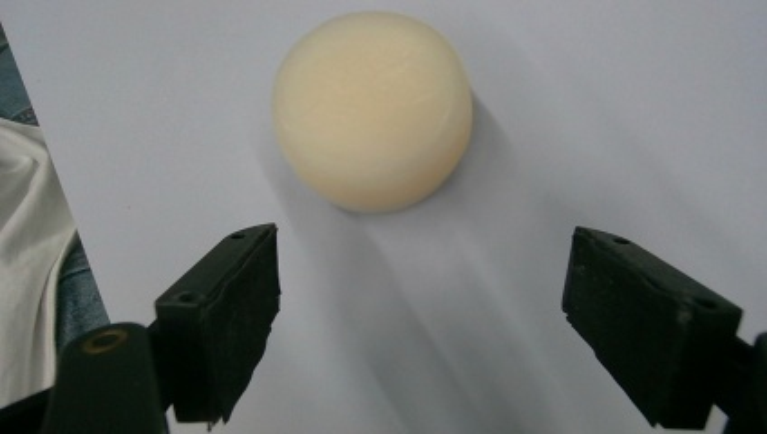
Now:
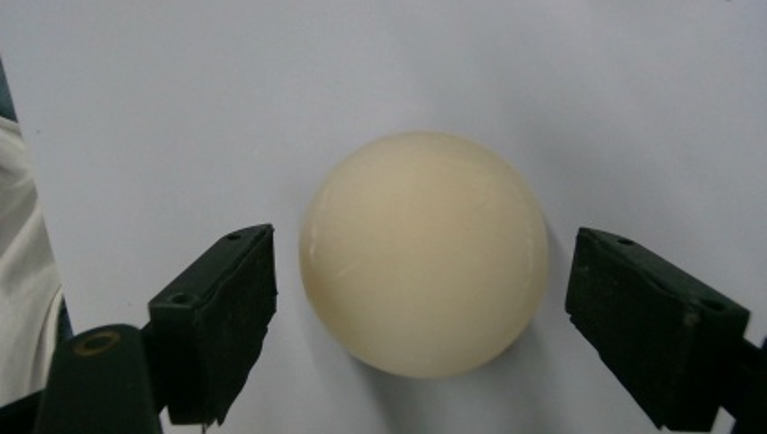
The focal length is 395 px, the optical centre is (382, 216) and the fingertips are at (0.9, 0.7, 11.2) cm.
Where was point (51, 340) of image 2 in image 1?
[51, 305]
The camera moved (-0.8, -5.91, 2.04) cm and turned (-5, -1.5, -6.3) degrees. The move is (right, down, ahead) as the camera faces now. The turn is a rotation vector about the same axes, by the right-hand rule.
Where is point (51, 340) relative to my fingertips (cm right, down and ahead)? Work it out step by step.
Same point in image 1: (51, 305)
Lens distortion: small
Corrected for the turn = (51, 305) rotated by (5, 1.5, 6.3) degrees = (66, 233)
Disparity in y = 233 - 340 = -107 px
Pixels from centre = 233 - 216 = 17 px
Depth = (focal length * move down - pixels from centre * move ahead) / disparity = (395 * (-5.91) - 17 * 2.04) / (-107) = (-2334.45 - 34.68) / (-107) = -2369.13 / (-107) = 22.1 cm
Right of the camera ~ -18.8 cm
Down from the camera ~ 7.0 cm
From the fingertips = (right, down, depth) - fingertips = (-18.8, 7.0, 22.1) - (0.9, 0.7, 11.2) = (-19.7, 6.3, 10.9) cm
Is that point where the fingertips would close? no
